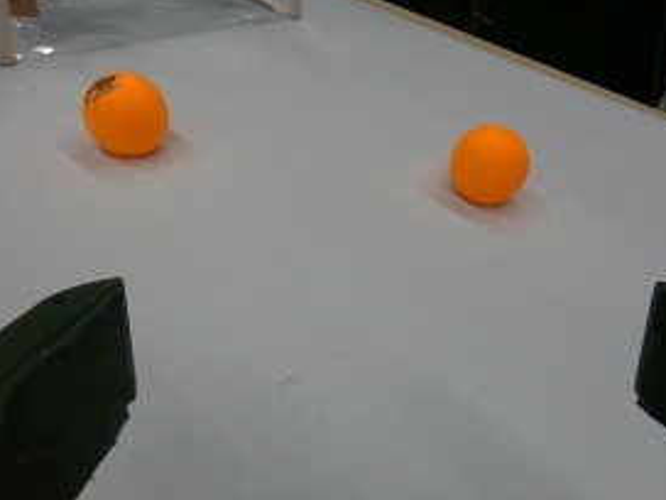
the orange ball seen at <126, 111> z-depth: 24.5 centimetres
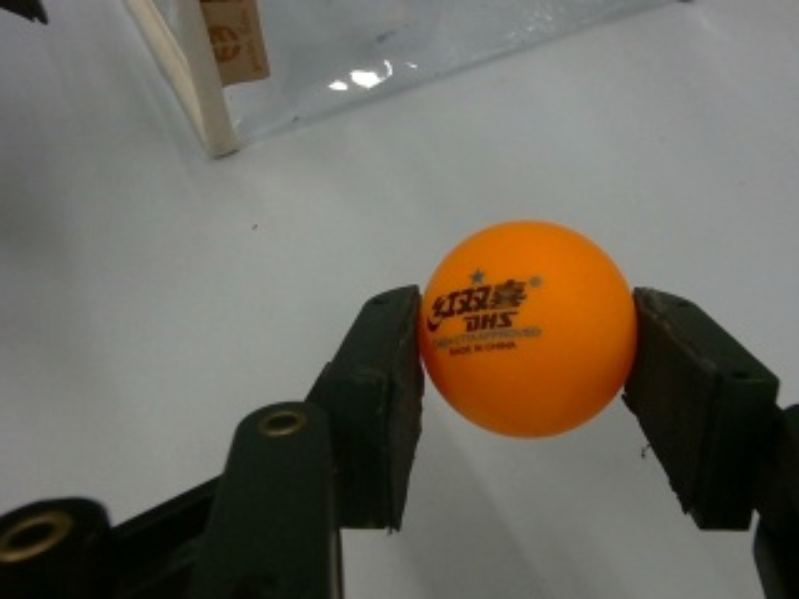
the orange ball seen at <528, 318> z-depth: 6.9 centimetres
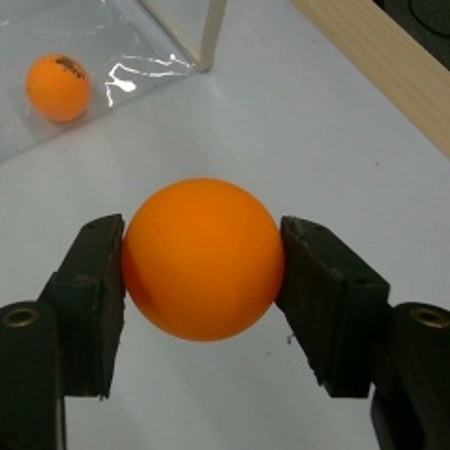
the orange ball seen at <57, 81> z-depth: 24.0 centimetres
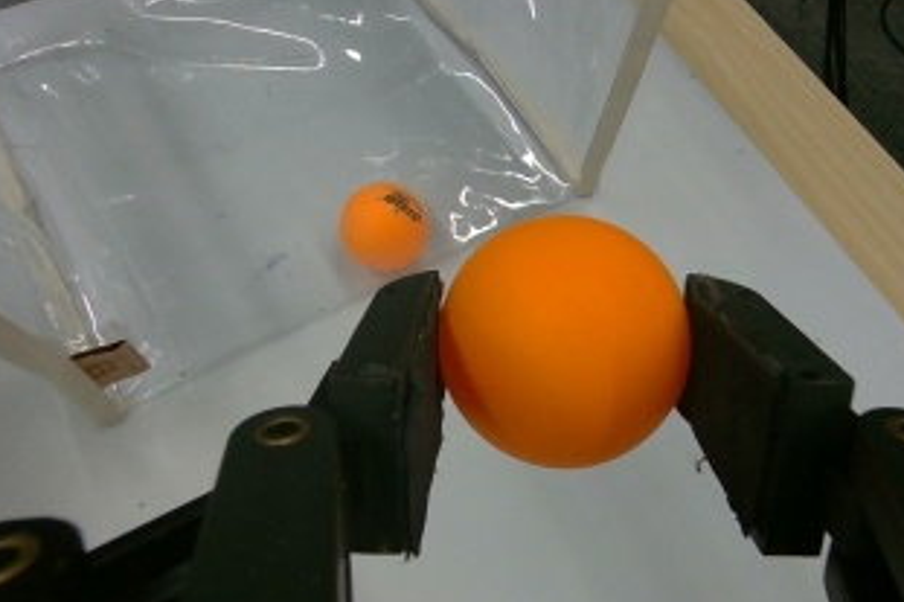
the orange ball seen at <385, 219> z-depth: 27.3 centimetres
